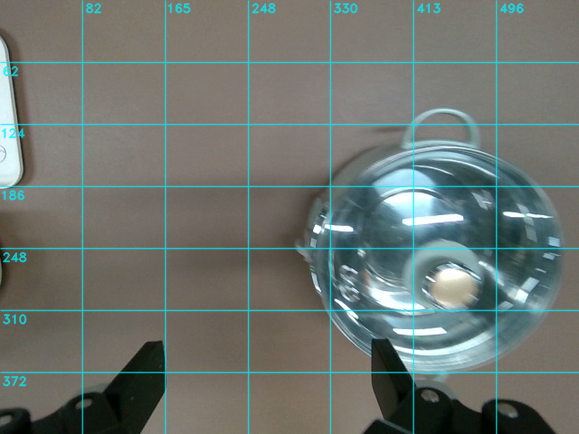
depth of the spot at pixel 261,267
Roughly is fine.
I'd estimate 51 cm.
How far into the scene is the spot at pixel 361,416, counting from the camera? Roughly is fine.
55 cm from the camera.
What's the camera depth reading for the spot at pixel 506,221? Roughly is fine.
The spot at pixel 506,221 sits about 39 cm away.
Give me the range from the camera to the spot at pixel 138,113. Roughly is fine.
Looks like 48 cm.
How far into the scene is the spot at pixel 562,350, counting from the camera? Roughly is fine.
Somewhere near 50 cm.
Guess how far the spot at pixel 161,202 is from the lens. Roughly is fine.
It's roughly 51 cm from the lens.
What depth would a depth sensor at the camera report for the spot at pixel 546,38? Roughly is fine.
I'd estimate 42 cm.
